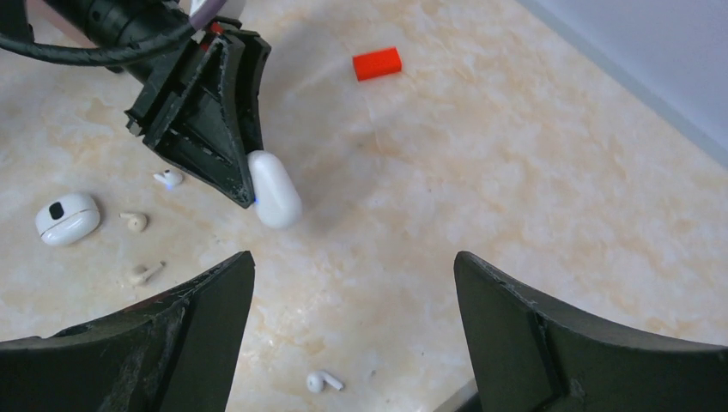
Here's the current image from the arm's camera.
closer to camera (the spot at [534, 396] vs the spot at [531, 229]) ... The spot at [534, 396]
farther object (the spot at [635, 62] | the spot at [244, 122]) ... The spot at [635, 62]
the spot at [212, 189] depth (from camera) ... 38.1 centimeters
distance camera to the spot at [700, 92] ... 37.8 centimeters
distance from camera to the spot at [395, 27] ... 43.4 centimeters
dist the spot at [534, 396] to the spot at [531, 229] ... 30.9 centimeters
